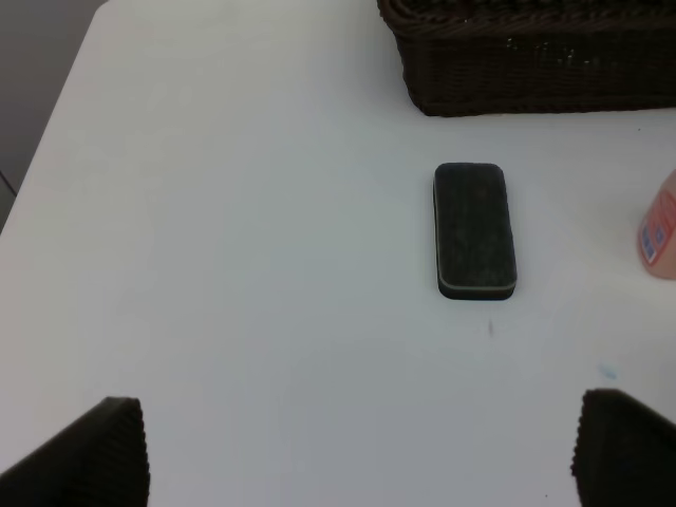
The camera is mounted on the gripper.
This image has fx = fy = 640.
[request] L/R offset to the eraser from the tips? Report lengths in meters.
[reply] Right by 0.087 m
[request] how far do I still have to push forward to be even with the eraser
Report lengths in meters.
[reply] 0.297 m
